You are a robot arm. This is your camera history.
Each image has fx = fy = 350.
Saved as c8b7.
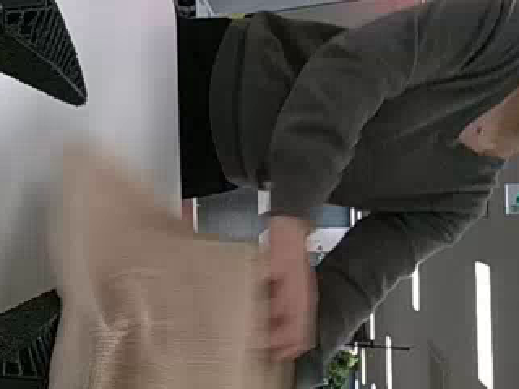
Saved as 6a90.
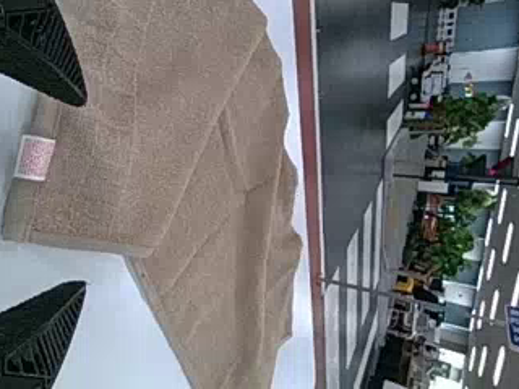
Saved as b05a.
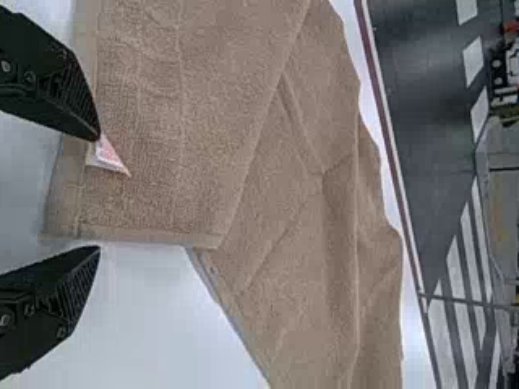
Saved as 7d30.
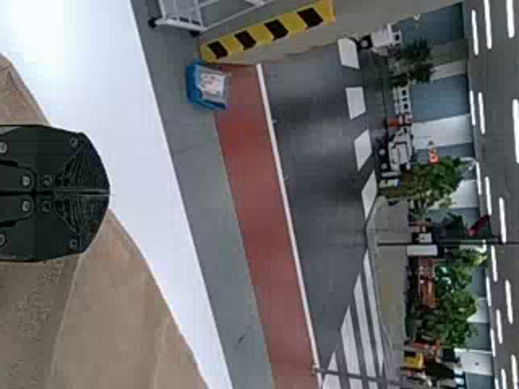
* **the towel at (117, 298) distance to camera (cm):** 39.5
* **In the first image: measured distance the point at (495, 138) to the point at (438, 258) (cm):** 484.3
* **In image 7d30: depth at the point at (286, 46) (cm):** 229.6
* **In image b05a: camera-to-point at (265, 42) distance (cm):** 29.3
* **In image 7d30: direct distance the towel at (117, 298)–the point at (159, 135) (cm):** 23.8
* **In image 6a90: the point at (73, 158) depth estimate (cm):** 22.5
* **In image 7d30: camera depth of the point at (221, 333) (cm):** 203.1
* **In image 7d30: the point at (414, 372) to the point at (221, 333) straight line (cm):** 719.5
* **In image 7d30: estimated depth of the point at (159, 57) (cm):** 176.1
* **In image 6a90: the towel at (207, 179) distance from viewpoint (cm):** 36.5
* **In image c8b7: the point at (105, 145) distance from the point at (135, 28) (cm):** 17.7
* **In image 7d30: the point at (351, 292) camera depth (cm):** 496.8
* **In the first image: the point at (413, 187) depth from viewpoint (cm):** 74.1
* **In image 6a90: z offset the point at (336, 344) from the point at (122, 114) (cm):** 442.5
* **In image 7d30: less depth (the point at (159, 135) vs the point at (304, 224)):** point at (159, 135)
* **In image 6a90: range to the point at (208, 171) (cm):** 36.7
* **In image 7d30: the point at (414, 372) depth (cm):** 764.2
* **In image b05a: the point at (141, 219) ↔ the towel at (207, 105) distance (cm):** 9.2
